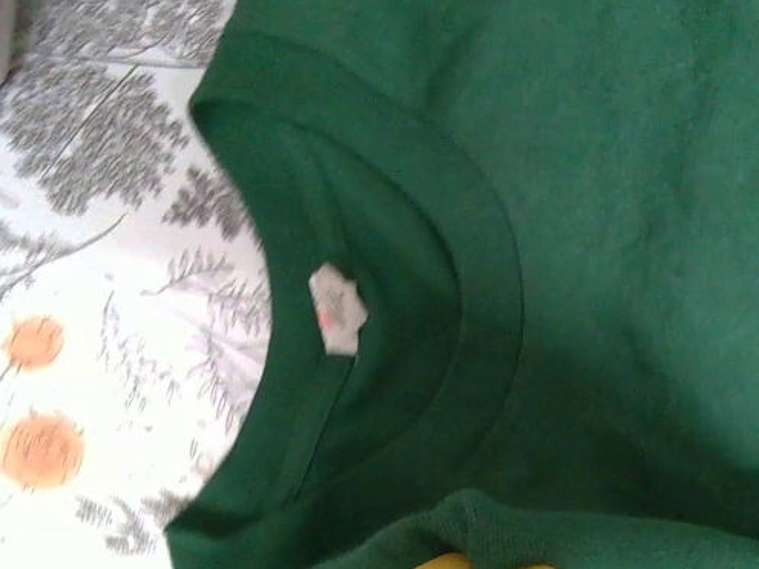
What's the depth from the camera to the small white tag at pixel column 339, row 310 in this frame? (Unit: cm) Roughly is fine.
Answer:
21 cm
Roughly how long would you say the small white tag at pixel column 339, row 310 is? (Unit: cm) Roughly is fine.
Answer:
3 cm
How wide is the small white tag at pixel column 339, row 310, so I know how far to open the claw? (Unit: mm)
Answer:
16 mm
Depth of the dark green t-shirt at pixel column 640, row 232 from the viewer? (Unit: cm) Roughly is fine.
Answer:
22 cm
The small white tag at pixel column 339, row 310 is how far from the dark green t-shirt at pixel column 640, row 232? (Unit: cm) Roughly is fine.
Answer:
11 cm
